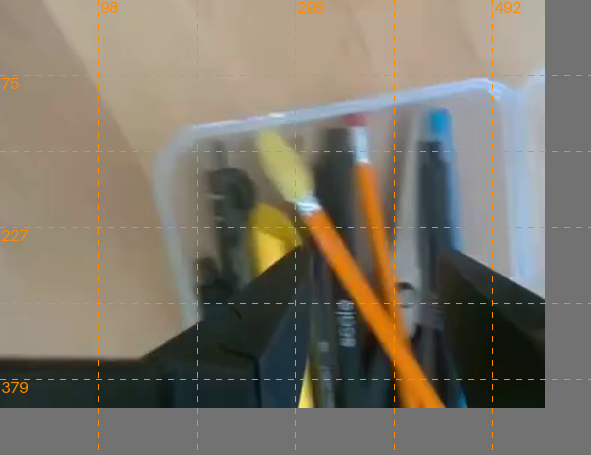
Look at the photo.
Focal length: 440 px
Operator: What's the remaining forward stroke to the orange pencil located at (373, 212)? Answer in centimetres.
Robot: Around 5.1 cm forward.
